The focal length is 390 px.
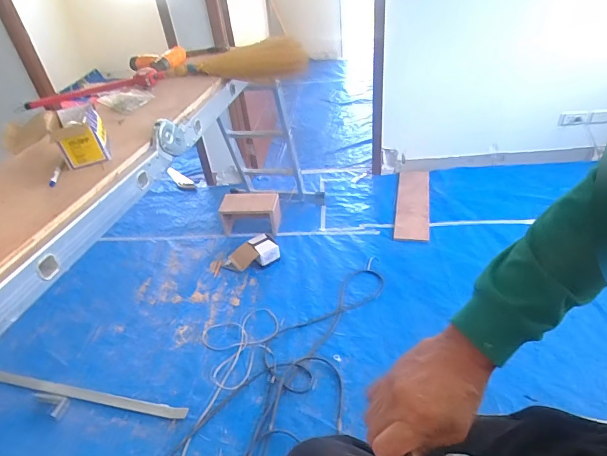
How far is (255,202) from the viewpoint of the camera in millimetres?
2028

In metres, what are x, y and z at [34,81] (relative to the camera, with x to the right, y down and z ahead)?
(-1.478, -0.803, 2.145)

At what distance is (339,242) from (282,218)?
347 mm

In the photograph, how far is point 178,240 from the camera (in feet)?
6.92

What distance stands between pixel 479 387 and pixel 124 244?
6.892 feet

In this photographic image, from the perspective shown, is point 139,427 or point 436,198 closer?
point 139,427

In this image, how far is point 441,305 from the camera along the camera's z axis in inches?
64.54

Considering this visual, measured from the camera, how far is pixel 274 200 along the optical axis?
2056 mm

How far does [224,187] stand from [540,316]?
7.373 feet

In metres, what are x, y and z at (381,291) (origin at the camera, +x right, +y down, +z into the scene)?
(0.334, 0.272, 1.684)

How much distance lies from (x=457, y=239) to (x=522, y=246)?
1.59 m

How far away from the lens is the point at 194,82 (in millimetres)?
1192

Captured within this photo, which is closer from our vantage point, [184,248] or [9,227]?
[9,227]

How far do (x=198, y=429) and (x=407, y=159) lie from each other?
5.840ft

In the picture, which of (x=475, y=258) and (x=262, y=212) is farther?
(x=262, y=212)

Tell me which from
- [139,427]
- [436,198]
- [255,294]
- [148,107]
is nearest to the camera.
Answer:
[148,107]

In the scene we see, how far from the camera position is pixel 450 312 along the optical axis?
1622mm

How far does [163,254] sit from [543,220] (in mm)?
1907

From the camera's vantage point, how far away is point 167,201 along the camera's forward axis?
7.972 ft

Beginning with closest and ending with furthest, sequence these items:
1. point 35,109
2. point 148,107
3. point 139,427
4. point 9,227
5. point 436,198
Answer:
point 9,227, point 148,107, point 35,109, point 139,427, point 436,198

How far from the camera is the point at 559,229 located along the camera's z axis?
1.300ft

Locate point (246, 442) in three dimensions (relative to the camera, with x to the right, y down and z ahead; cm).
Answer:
(-18.4, 69.1, 125.8)

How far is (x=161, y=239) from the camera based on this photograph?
84.03 inches
